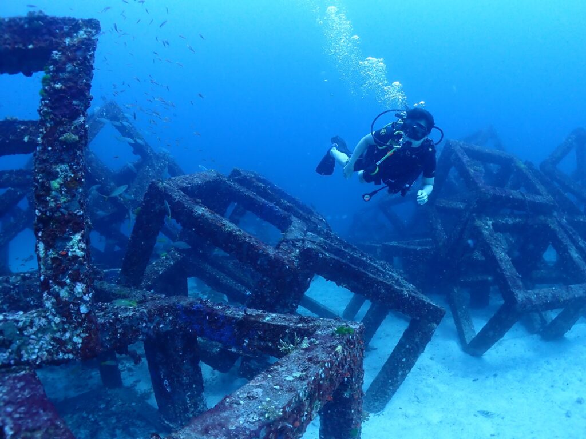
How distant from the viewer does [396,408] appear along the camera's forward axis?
5.79 metres

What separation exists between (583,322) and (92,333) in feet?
37.9

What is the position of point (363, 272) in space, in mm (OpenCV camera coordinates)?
(1070, 817, 4707)

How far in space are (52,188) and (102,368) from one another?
4500 millimetres

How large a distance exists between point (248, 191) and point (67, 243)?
16.6 ft

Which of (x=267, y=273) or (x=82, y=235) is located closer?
(x=82, y=235)

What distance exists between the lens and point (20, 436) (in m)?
1.46

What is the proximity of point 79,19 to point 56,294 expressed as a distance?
2703 mm

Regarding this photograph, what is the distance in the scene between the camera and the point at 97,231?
9102 millimetres

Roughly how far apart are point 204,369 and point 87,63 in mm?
5751

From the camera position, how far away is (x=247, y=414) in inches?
66.7

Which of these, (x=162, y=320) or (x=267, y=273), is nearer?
(x=162, y=320)

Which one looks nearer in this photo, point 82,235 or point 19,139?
point 82,235

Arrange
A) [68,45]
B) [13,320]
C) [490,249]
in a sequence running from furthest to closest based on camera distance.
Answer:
[490,249], [68,45], [13,320]

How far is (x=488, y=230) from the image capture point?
23.7ft

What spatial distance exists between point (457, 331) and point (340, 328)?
677 cm

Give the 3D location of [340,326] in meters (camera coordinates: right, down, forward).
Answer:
(0.40, 0.90, 2.59)

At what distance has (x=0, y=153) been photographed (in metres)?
4.51

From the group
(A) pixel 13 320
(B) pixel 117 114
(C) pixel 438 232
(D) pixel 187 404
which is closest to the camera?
(A) pixel 13 320

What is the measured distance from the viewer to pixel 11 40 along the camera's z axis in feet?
9.74

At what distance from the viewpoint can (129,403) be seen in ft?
17.1

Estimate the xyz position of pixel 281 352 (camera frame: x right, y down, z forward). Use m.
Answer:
(-0.10, 1.17, 2.70)

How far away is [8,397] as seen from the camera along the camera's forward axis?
1.66 m
